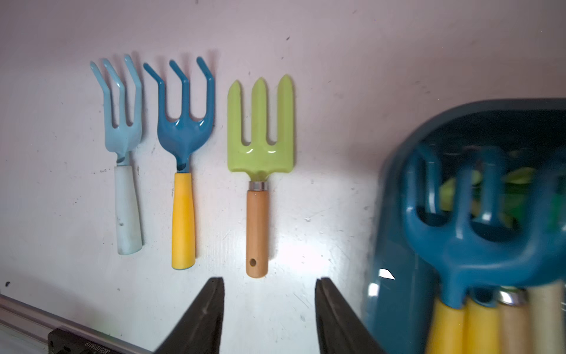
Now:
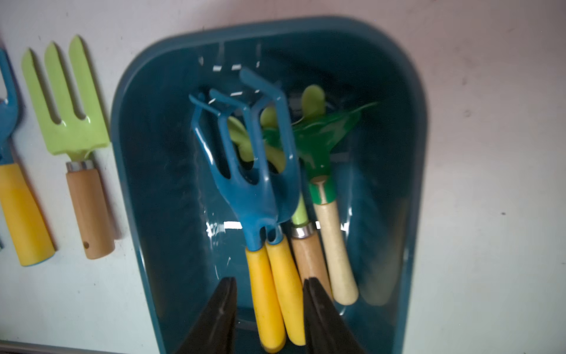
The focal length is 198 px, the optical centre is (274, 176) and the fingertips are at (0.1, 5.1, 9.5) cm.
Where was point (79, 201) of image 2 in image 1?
[256, 220]
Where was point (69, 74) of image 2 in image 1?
[269, 105]
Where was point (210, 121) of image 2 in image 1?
[423, 168]
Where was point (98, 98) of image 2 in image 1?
[293, 129]
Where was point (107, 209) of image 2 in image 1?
[267, 229]
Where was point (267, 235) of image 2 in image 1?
[475, 294]
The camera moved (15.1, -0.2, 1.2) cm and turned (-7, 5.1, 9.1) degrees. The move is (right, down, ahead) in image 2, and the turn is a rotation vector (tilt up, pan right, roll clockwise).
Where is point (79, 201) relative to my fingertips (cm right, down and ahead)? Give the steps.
In image 1: (256, 220)
Lens distortion: small
Corrected for the turn = (256, 220) rotated by (7, -5.1, -9.1) degrees = (244, 199)
Shift in x = 244 - 79 = 165 px
Pixels from centre = 244 - 274 = -30 px
Depth = (focal length * move right - pixels from centre * move ahead) / shift = (198 * 15.1 - (-30) * 1.2) / 165 = (2989.8 - (-36)) / 165 = 3025.8 / 165 = 18.3 cm
Right of the camera = (x - centre x) * depth / focal length = (79 - 274) * 18.3 / 198 = -18.0 cm
Down from the camera = (y - centre y) * depth / focal length = (201 - 176) * 18.3 / 198 = 2.3 cm
From the fingertips = (right, down, depth) - fingertips = (-18.0, 2.3, 18.3) - (0.1, 5.1, 9.5) = (-18.1, -2.8, 8.8) cm
Between the fingers? no
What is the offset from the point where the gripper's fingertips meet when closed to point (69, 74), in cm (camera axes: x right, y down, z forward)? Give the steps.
In image 1: (269, 105)
Lens distortion: small
Corrected for the turn = (269, 105) rotated by (7, -5.1, -9.1) degrees = (237, 79)
Shift in x = 237 - 69 = 168 px
Pixels from centre = 237 - 274 = -37 px
Depth = (focal length * move right - pixels from centre * move ahead) / shift = (198 * 15.1 - (-37) * 1.2) / 168 = (2989.8 - (-44.4)) / 168 = 3034.2 / 168 = 18.1 cm
Right of the camera: about -18.8 cm
Down from the camera: about -8.7 cm
From the fingertips = (right, down, depth) - fingertips = (-18.8, -8.7, 18.1) - (0.1, 5.1, 9.5) = (-18.9, -13.8, 8.6) cm
Between the fingers? no
